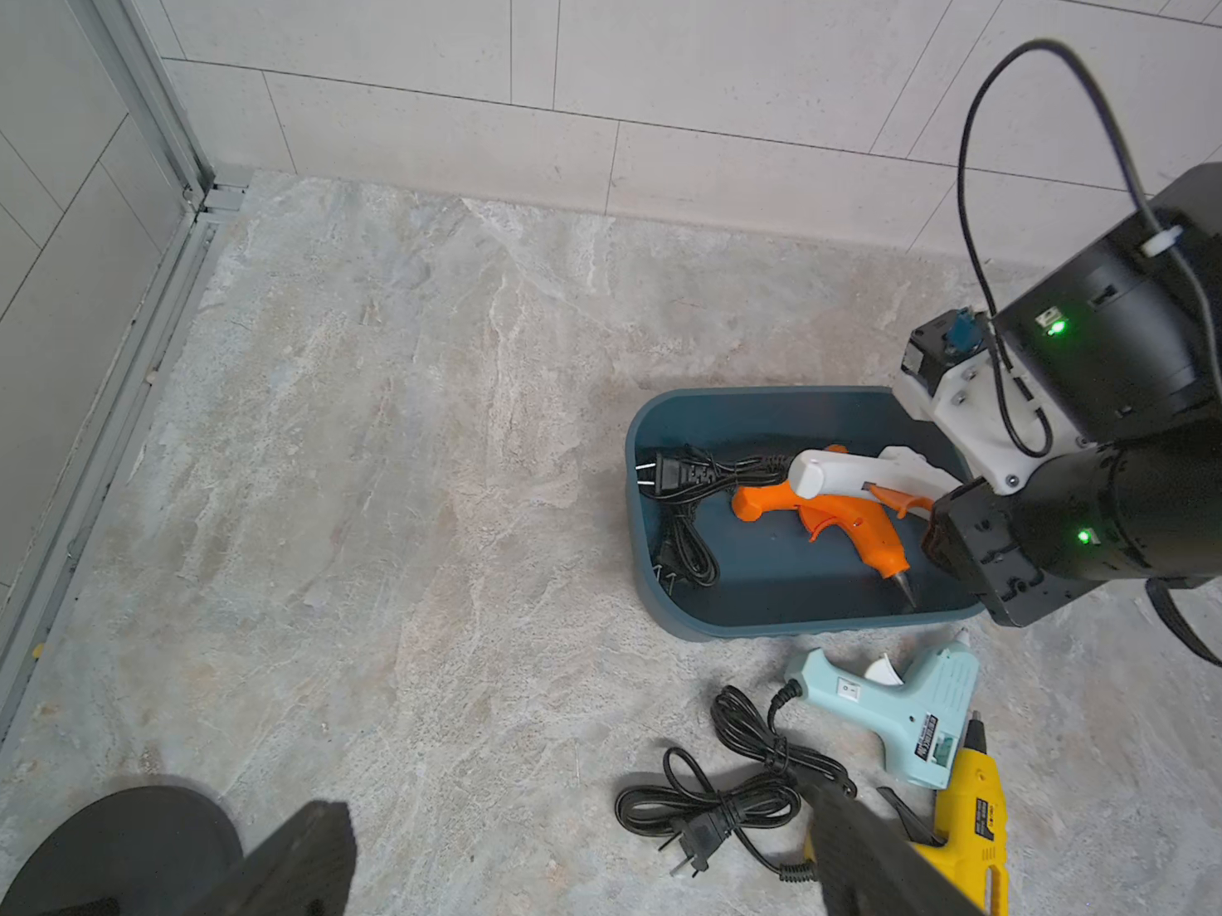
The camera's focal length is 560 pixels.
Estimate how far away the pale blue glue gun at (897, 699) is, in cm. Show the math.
Real size: about 11.9 cm
Opposite edges: (787, 672), (966, 717)
Size in the image = sqrt((966 - 787)^2 + (717 - 672)^2) = 185 px
Distance from the camera = focal length * real size / size in the image = 560 * 11.9 / 185 = 36.0 cm
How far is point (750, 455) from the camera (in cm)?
43.0
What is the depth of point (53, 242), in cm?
39.8
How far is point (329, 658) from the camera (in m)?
0.347
